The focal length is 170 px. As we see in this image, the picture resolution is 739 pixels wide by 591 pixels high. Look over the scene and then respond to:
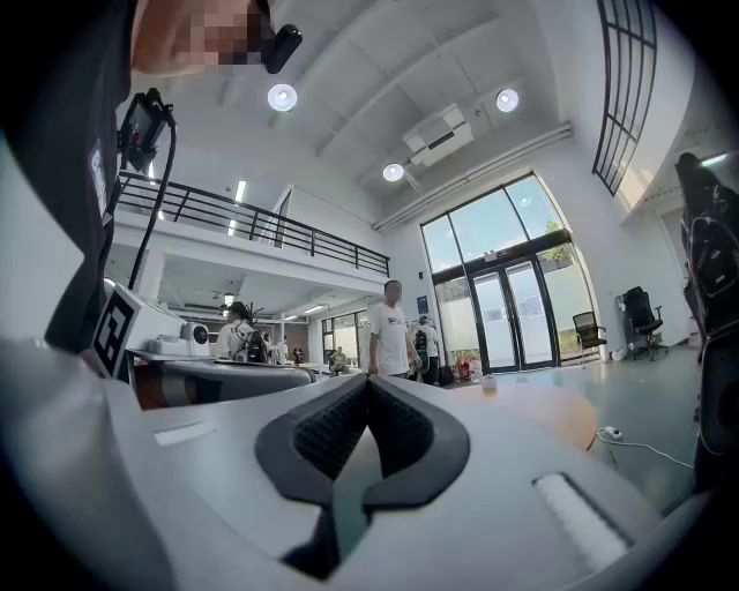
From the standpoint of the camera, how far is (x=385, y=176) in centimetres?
362.8

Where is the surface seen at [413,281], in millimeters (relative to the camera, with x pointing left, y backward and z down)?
(-1181, -4589, -240)

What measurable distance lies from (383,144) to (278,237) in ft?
11.421

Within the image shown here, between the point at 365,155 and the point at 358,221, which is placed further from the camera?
the point at 358,221

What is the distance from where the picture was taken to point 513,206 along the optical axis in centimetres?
315.3

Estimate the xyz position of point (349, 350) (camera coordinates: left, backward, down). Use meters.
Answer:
(0.754, -6.182, 2.216)

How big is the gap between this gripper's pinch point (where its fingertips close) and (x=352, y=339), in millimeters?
6321

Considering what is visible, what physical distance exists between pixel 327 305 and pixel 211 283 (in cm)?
311.5

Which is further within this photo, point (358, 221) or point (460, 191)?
point (358, 221)

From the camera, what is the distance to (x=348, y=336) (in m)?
6.316

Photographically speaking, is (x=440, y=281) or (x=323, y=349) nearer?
(x=440, y=281)

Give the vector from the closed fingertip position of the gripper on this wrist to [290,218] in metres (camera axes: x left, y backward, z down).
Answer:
(1.708, -3.327, -1.595)

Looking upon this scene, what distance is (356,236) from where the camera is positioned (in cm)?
475.6

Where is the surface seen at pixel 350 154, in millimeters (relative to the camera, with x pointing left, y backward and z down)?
(507, -3884, -3561)

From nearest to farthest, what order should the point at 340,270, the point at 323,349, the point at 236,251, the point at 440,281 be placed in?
the point at 236,251 < the point at 340,270 < the point at 440,281 < the point at 323,349

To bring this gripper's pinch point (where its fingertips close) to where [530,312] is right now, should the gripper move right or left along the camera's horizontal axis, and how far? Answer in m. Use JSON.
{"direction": "right", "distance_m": 3.331}

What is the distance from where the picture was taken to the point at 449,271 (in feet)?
13.618

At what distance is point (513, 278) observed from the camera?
124.90 inches

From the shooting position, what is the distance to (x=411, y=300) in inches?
179.21

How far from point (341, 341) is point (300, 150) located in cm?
629.0

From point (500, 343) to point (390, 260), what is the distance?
3654 mm

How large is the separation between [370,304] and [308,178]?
13.591ft

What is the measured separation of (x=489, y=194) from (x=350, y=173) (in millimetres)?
3770

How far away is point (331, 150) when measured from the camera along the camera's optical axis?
374.3cm

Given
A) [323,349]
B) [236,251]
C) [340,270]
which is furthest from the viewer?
[323,349]

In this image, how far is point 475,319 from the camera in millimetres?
3623

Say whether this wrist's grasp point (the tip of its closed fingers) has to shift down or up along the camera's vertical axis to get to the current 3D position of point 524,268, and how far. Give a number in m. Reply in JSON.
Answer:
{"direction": "up", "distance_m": 0.516}
